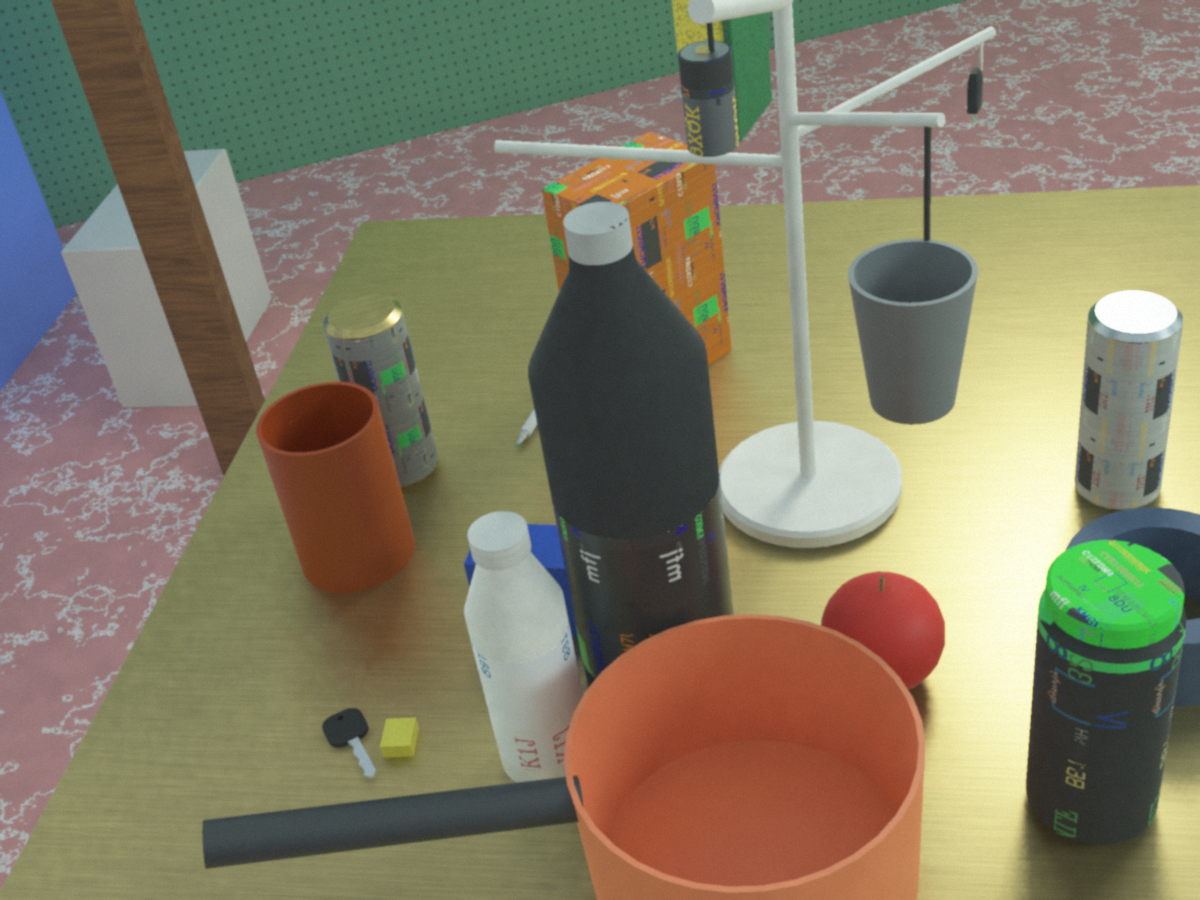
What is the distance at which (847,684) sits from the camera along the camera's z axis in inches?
29.95

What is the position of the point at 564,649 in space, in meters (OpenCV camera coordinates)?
(-0.018, 0.104, 0.770)

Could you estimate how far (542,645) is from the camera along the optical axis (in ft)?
2.474

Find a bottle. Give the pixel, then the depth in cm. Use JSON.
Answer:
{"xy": [521, 648], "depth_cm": 75.0}

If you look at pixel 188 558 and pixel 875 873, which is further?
pixel 188 558

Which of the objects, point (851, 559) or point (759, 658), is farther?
point (851, 559)

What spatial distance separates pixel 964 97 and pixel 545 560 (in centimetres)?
286.3

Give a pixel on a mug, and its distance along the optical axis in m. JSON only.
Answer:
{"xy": [337, 485], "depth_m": 0.913}

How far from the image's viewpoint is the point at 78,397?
2.915 meters

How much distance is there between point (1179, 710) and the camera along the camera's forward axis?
0.802 meters

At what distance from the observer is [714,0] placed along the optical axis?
689 mm

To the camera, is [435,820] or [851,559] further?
[851,559]

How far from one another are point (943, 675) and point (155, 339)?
2.182 meters

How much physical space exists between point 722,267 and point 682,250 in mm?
49

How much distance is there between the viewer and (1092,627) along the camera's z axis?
2.144 feet

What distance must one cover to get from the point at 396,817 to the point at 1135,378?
49.6 cm

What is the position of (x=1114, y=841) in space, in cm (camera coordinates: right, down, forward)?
(25.5, 19.4, 73.3)

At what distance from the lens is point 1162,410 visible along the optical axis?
0.886 metres

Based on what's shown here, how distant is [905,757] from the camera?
2.400 feet
